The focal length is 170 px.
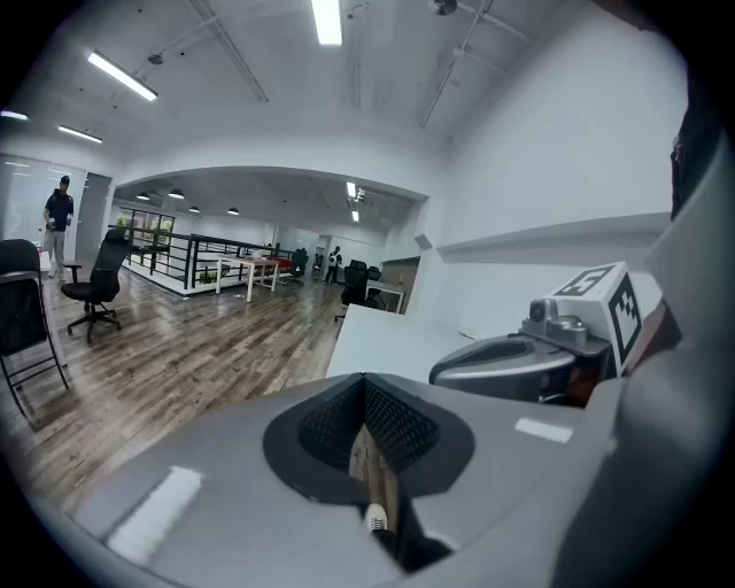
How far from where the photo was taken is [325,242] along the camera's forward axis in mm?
5231

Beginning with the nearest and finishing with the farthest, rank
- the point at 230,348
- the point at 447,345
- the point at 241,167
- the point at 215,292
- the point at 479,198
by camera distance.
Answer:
1. the point at 447,345
2. the point at 479,198
3. the point at 230,348
4. the point at 241,167
5. the point at 215,292

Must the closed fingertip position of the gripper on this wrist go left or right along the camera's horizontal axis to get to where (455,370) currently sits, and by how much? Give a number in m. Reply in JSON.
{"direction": "right", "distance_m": 0.057}

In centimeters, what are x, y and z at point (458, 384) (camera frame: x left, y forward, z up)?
(-6.9, 10.8, -6.7)

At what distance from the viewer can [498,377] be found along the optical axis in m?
0.093

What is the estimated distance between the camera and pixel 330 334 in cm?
242.5

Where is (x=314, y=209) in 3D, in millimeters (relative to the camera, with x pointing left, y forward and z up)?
(1528, 4828, 2498)

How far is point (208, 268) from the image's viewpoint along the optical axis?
2980 mm

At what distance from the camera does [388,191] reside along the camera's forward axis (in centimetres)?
210.6

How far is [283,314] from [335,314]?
3.437 ft

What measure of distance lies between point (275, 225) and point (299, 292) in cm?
207.8

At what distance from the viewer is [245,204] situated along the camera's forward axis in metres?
3.988

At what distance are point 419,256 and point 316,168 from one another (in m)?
2.075

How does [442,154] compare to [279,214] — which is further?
[279,214]

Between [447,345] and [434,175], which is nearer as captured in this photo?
[447,345]

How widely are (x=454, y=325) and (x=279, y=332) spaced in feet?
6.619

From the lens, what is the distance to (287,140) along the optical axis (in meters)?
1.803

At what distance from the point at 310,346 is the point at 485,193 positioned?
2.323 meters

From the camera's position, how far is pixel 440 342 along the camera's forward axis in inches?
36.59

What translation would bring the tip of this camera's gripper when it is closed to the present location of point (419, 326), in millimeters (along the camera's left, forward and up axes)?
(-380, 1063, -192)

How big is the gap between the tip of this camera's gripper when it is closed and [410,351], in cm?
70.2

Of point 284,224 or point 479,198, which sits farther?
point 284,224

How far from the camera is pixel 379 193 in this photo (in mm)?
3796

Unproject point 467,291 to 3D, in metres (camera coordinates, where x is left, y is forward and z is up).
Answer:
(-0.933, 1.428, 0.008)

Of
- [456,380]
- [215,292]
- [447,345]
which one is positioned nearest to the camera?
[456,380]

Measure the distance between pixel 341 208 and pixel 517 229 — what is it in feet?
16.785

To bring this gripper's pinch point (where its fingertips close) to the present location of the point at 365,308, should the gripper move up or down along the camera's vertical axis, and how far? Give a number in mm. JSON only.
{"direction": "down", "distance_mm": 77}
